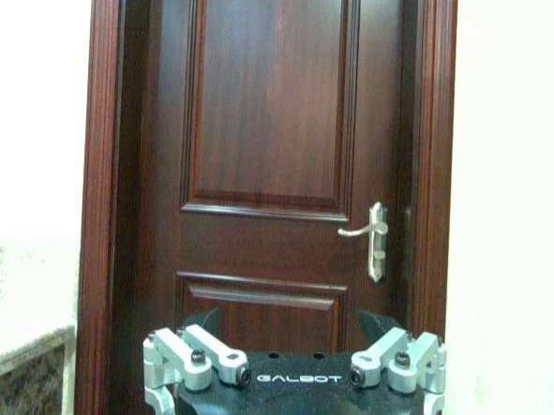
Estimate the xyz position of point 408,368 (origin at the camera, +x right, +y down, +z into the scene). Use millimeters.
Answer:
(56, 52, 129)

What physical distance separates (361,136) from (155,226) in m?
0.57

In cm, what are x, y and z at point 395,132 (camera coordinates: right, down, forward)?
(30.0, -14.3, 78.2)

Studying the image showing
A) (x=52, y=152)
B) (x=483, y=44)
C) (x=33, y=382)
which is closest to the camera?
(x=33, y=382)

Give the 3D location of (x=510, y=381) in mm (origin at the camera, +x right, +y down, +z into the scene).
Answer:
(501, 281, 651)

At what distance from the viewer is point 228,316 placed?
79.5 centimetres

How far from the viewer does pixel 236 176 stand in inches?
31.83

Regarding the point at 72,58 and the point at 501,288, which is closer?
the point at 501,288

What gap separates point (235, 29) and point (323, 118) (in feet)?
0.97

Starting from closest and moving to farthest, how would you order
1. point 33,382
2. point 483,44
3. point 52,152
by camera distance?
point 33,382 < point 483,44 < point 52,152

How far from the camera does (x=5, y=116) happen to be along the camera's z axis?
2.480ft

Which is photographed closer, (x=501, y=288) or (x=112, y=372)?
(x=501, y=288)

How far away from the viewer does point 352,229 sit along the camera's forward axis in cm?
78.2

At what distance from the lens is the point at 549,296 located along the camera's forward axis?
653 millimetres

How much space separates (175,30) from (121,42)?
0.498ft

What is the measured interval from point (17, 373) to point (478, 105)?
1.04 metres

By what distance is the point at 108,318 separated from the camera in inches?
28.00

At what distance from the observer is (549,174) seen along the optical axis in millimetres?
662

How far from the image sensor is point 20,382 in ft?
1.94

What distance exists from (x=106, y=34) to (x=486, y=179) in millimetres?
902

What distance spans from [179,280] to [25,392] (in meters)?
0.35

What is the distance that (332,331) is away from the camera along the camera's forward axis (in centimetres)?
77.8

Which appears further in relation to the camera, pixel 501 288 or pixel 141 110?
pixel 141 110
